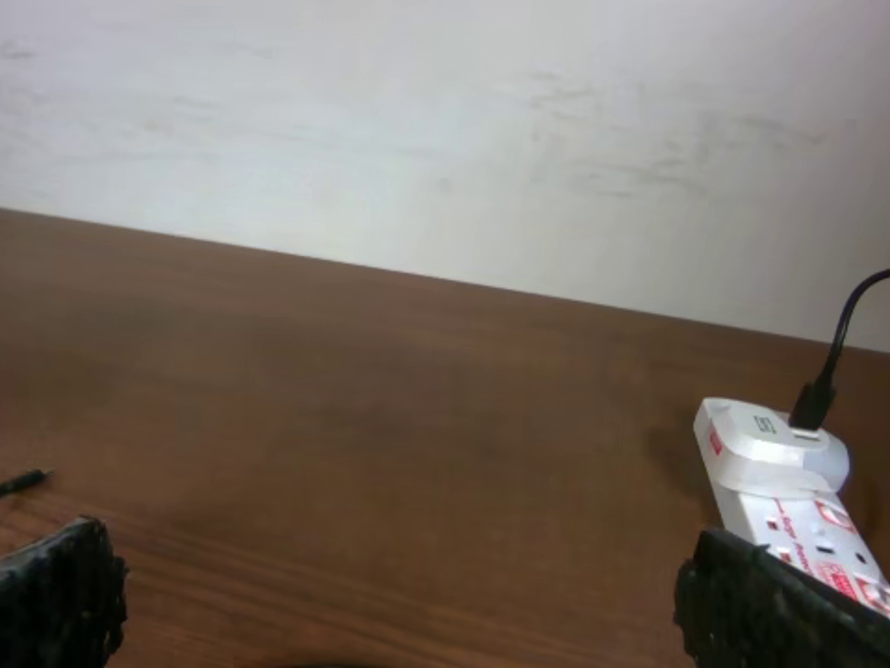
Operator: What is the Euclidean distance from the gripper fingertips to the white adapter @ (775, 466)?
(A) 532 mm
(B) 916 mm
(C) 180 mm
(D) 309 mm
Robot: (D) 309 mm
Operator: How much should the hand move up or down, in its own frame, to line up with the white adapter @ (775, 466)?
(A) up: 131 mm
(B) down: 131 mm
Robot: (B) down: 131 mm
